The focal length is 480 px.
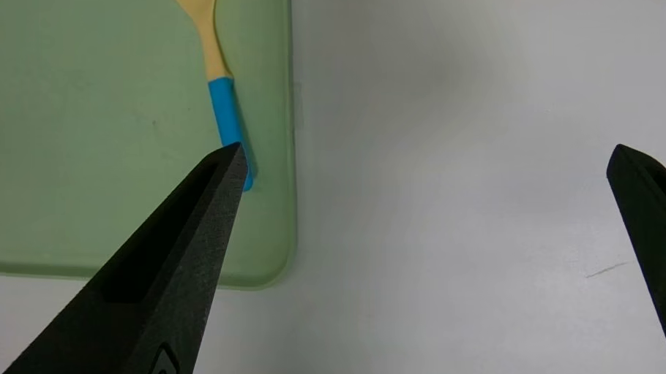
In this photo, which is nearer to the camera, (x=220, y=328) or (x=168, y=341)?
(x=168, y=341)

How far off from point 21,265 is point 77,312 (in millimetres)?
384

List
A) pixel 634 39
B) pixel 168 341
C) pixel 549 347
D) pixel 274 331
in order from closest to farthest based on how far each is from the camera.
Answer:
pixel 168 341, pixel 634 39, pixel 549 347, pixel 274 331

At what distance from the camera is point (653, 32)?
0.841 feet

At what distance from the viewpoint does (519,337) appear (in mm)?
295

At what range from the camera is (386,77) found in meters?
0.305

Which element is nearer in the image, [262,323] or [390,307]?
[390,307]

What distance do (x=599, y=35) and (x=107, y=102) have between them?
0.337 metres

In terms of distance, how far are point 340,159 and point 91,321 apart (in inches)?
9.77

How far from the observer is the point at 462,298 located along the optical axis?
0.994 ft

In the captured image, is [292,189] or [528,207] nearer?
[528,207]

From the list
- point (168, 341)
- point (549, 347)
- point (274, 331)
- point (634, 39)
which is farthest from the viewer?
point (274, 331)

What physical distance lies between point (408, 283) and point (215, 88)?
18.1 centimetres

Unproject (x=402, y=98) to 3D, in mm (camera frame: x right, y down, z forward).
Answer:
(46, -57, 303)

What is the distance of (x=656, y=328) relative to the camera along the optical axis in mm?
270

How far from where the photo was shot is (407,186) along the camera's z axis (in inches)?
12.10

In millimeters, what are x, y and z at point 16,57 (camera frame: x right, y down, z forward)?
(-238, -99, 383)

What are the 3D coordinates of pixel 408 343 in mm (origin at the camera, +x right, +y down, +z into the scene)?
(51, 106, 317)

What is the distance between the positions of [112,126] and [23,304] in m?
0.169

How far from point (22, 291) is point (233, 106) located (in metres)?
0.242

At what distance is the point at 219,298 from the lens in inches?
13.97

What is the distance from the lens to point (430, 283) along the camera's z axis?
1.012 feet

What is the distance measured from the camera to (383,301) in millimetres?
319
